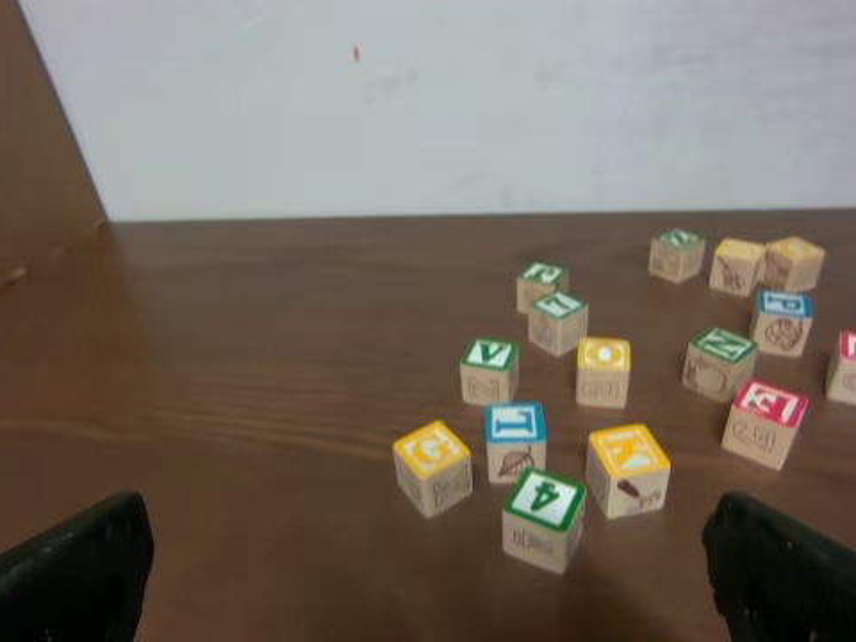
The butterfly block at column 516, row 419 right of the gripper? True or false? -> True
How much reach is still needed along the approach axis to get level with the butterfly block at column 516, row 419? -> 181 millimeters
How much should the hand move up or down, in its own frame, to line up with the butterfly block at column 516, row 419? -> Down: 109 millimeters
